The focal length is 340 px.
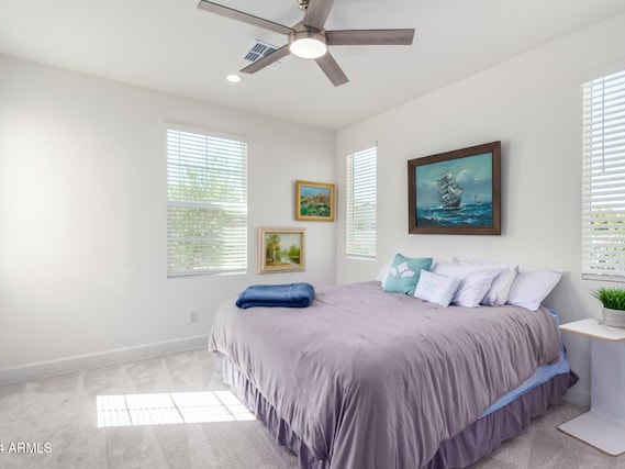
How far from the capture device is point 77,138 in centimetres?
316

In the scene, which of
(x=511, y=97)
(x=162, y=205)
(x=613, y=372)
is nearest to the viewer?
(x=613, y=372)

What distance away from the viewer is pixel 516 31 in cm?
239

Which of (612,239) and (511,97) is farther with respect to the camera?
(511,97)

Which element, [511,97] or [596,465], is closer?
[596,465]

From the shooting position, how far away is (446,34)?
95.6 inches

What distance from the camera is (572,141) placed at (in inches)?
95.5

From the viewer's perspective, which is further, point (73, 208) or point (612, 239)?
point (73, 208)

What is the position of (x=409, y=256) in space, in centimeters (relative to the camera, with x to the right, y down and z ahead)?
(106, 24, 369)

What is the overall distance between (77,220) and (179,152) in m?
1.14

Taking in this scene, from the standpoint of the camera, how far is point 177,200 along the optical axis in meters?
3.64

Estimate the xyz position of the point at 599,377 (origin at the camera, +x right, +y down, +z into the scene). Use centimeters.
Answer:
(191, 95, 220)

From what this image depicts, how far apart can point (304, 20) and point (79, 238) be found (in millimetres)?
2727

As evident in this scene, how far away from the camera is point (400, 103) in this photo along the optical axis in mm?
3766

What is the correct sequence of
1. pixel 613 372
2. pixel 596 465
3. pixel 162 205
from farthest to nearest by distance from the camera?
pixel 162 205, pixel 613 372, pixel 596 465

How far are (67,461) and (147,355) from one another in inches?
63.2

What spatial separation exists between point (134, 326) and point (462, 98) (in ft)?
12.7

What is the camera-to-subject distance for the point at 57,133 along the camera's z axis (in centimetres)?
308

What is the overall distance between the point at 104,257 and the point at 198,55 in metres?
2.01

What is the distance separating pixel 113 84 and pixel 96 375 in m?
2.65

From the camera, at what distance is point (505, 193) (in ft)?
9.35

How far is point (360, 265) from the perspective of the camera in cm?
437

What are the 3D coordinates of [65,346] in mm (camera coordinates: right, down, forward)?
(-2196, 998, 3132)
